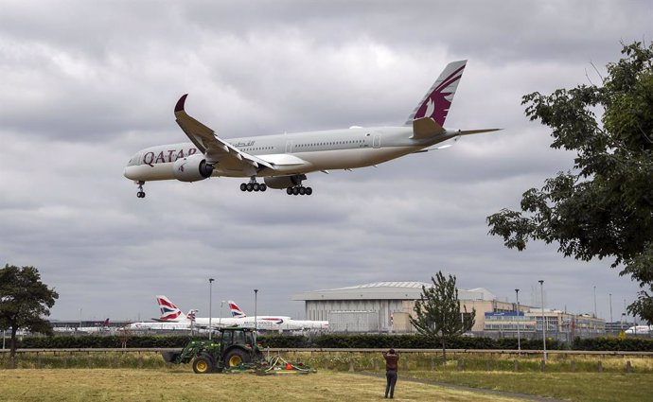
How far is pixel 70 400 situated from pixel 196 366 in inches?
581

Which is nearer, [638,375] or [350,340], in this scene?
[638,375]

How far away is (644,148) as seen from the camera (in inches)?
885

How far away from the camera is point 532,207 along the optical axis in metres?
26.1

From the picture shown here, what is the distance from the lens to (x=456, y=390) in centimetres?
3344

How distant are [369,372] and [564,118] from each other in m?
27.5

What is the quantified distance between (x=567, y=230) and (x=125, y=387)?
16409 mm

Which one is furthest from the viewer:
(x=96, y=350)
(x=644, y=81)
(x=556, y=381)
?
(x=96, y=350)

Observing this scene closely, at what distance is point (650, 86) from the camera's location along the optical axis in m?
21.0

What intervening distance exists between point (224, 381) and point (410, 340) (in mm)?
40097

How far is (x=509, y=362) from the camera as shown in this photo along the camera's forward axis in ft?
178

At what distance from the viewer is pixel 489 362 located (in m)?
53.0

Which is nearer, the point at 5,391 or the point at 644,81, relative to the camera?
the point at 644,81

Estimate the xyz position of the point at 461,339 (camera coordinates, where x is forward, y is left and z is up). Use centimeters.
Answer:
(7219, -1103, -1130)

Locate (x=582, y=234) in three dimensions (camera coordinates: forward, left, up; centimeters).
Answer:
(2559, -743, -96)

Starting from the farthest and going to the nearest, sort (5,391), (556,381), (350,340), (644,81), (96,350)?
1. (350,340)
2. (96,350)
3. (556,381)
4. (5,391)
5. (644,81)

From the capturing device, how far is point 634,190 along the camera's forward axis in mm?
20266

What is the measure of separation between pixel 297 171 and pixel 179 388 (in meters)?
22.8

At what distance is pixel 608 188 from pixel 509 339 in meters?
53.7

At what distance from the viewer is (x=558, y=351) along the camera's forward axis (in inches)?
2517

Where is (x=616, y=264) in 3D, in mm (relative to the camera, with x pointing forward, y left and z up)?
(26766, -8799, -1923)

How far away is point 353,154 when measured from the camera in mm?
48875

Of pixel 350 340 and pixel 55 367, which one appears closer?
pixel 55 367
